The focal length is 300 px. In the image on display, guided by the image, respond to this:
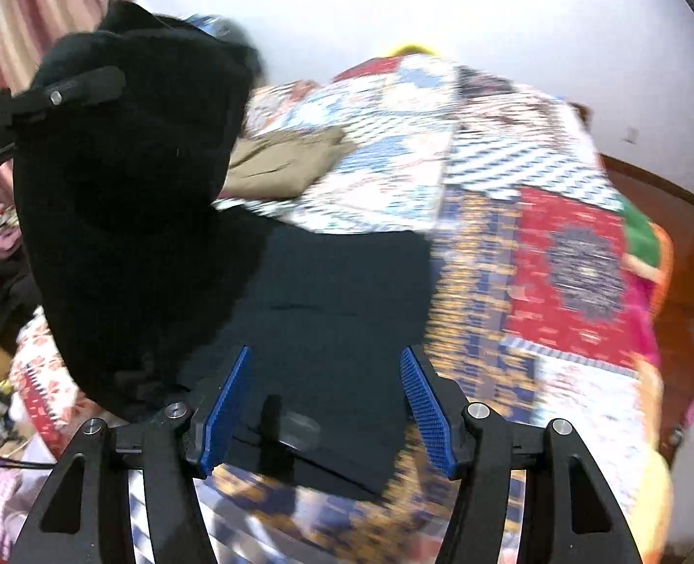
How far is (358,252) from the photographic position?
0.242 metres

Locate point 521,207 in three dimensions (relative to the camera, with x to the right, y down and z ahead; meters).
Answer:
(0.196, -0.082, 0.291)

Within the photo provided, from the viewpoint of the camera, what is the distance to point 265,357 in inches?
7.29

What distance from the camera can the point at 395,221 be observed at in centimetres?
31.1

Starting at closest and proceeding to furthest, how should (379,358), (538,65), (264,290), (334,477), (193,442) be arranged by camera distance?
(193,442) → (334,477) → (379,358) → (264,290) → (538,65)

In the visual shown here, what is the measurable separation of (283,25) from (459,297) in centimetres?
171.3

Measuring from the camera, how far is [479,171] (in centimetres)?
32.9

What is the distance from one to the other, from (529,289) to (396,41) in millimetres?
1470

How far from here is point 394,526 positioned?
110 millimetres

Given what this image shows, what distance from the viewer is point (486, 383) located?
7.72 inches

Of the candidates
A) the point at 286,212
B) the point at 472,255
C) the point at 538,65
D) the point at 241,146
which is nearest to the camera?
the point at 472,255

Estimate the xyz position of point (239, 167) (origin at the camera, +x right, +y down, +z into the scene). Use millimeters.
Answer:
(-173, -187, 446)

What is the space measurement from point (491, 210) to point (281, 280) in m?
0.228

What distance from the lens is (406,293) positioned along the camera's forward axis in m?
0.214

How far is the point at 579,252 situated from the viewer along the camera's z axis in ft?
0.842

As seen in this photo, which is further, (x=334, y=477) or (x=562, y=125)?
(x=562, y=125)

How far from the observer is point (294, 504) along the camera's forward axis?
0.116m

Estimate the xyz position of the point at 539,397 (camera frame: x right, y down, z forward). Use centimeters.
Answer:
(14.5, 8.6, 18.1)

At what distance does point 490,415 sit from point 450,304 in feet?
0.600

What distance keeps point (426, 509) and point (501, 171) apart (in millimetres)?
365

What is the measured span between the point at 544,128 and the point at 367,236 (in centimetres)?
42.5

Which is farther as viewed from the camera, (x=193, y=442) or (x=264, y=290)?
(x=264, y=290)
